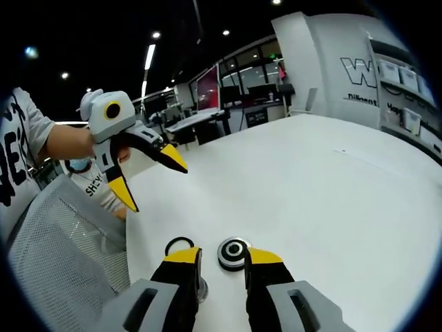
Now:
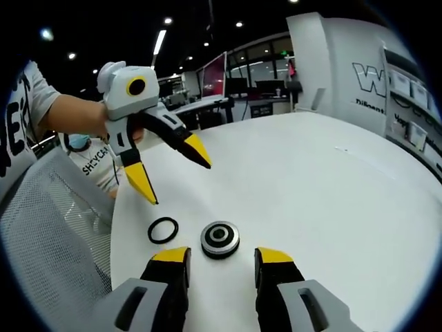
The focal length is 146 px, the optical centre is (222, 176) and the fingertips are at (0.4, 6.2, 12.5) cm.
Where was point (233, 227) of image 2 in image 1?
[246, 242]
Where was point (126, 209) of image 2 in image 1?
[139, 230]
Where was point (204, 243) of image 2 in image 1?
[220, 257]
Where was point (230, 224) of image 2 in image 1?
[243, 239]
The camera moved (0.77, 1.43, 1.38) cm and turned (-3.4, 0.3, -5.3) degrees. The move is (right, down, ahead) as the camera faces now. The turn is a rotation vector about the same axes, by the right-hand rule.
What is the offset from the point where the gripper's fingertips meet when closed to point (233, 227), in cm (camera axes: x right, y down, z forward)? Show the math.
In image 1: (246, 242)
Lens distortion: small
Without the rotation = (246, 242) rotated by (3.4, -0.3, 5.3) degrees = (239, 234)
Shift in y = 234 - 227 = 7 px, too small to triangulate
Depth: about 14.7 cm
Right of the camera: about 1.1 cm
Down from the camera: about 5.4 cm
Offset = (right, down, depth) - fingertips = (1.1, 5.4, 14.7) - (0.4, 6.2, 12.5) = (0.7, -0.8, 2.2) cm
Between the fingers? no
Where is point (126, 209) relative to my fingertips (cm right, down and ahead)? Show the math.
In image 1: (139, 230)
Lens distortion: too large to triangulate
Depth: about 21.6 cm
Right of the camera: about -17.3 cm
Down from the camera: about 6.0 cm
Offset = (right, down, depth) - fingertips = (-17.3, 6.0, 21.6) - (0.4, 6.2, 12.5) = (-17.7, -0.2, 9.1) cm
Between the fingers? no
